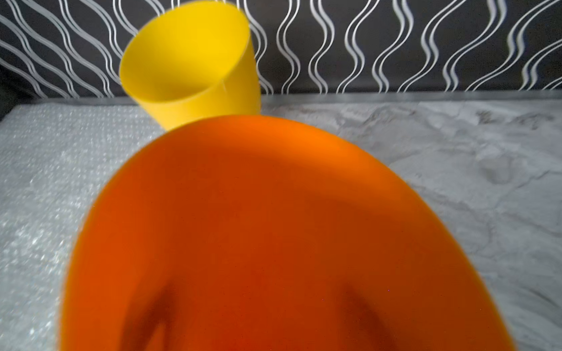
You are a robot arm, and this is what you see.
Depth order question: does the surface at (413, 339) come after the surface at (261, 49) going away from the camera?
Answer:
Nope
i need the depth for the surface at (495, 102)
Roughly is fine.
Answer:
Roughly 29 centimeters
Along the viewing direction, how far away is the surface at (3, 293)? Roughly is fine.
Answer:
Roughly 24 centimeters
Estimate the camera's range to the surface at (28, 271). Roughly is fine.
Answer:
Roughly 25 centimeters
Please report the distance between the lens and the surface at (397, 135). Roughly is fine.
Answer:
Roughly 28 centimeters
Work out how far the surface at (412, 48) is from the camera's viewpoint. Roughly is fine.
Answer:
Roughly 28 centimeters
